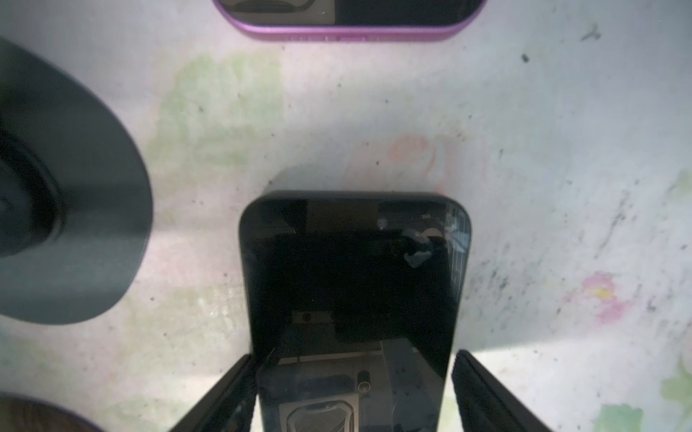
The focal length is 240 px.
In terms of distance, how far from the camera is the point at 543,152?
80 mm

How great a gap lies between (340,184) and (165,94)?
2.17 inches

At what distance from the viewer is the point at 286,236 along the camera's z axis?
0.240ft

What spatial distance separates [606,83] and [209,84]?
0.119 m

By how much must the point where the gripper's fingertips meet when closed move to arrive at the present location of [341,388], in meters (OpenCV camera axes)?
(-0.003, 0.005, -0.006)

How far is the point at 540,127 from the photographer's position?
78mm

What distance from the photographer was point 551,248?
0.091 m

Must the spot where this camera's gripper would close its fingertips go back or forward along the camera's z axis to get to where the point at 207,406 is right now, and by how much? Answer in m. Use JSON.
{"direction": "back", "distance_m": 0.027}

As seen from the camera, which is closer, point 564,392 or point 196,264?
point 196,264

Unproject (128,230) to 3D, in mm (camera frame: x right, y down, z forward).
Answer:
(-73, 2, 79)

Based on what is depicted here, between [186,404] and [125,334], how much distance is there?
36 mm

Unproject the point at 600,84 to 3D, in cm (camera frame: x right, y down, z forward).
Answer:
(7.6, -4.1, 7.5)

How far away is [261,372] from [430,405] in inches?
2.55

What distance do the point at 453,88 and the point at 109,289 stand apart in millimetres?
129

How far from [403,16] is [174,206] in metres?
0.085

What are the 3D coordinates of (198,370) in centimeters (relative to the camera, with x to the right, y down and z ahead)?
(-6.0, 5.3, 9.4)

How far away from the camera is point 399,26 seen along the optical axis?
0.063 metres

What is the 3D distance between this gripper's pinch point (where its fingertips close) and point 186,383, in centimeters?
6.5

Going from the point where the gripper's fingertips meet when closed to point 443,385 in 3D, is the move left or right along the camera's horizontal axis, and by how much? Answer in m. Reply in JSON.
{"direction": "right", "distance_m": 0.035}

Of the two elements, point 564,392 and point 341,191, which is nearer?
point 341,191

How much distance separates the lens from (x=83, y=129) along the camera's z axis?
6.9 centimetres

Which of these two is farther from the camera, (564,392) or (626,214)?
(564,392)

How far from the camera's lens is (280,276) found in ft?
0.250

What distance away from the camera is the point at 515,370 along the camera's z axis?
0.106 metres

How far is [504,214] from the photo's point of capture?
0.282 ft
